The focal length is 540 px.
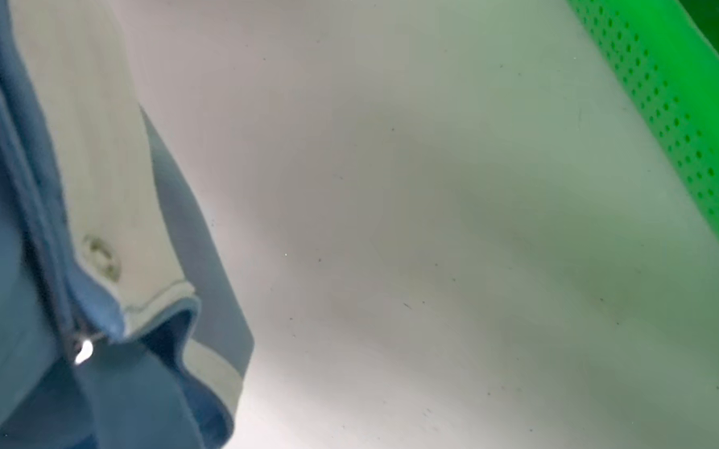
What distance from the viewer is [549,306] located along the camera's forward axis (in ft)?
0.861

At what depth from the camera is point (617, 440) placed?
0.241 meters

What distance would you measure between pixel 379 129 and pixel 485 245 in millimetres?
81

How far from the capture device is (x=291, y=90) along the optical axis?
1.059 ft

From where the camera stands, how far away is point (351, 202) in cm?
29.2

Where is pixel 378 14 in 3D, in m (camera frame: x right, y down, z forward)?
(0.009, -0.119, 0.333)

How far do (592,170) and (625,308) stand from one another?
62mm

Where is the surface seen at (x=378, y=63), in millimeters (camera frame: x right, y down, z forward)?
(9, -88, 321)

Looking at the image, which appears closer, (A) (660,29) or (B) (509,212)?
(A) (660,29)

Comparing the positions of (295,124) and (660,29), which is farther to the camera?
(295,124)

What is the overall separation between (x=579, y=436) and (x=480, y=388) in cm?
4.0

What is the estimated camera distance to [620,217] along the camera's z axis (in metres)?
0.273

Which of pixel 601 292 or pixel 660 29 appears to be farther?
pixel 601 292

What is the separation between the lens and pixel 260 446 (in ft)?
0.831

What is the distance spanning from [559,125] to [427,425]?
5.96 inches

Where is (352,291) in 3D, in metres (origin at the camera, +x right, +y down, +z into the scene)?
(-0.006, 0.031, 0.274)

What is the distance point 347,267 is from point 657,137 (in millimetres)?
152

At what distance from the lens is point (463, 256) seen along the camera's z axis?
27.5cm

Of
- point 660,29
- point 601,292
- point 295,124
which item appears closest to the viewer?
point 660,29

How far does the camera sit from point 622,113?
29.1 cm

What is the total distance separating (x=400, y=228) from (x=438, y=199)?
24mm

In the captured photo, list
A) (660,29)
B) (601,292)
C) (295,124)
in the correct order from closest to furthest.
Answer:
(660,29)
(601,292)
(295,124)

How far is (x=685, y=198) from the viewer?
27.2cm
